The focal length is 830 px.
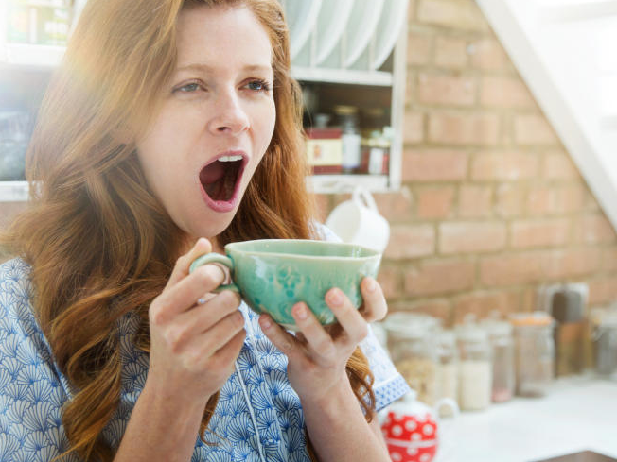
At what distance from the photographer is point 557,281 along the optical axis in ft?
7.78

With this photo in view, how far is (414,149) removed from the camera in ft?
6.55

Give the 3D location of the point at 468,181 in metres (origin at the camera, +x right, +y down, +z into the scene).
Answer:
(0.41, -0.13, 2.13)

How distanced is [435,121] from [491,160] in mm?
232

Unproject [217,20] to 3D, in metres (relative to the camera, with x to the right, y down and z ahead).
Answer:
(-0.11, -0.25, 0.98)

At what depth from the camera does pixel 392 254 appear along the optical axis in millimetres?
1981

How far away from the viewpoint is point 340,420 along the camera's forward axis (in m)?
0.98

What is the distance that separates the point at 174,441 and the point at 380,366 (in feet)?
1.45

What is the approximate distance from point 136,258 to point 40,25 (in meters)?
0.46

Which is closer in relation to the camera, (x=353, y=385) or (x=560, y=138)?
(x=353, y=385)

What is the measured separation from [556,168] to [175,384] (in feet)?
5.80

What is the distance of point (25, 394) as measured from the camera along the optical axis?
900 mm

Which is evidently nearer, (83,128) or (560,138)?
(83,128)

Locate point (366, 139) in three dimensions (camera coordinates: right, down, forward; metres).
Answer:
(0.12, -0.18, 1.65)

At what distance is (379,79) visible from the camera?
1.59m

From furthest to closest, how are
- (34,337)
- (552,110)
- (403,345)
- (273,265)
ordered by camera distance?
(552,110)
(403,345)
(34,337)
(273,265)

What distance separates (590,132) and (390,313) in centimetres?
75

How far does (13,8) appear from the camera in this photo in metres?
1.23

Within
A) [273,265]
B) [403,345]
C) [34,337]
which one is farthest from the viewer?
[403,345]

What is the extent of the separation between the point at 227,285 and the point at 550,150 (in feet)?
5.75

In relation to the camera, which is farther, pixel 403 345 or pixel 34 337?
pixel 403 345

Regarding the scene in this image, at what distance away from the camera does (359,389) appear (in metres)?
1.10

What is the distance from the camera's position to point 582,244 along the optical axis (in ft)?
7.92
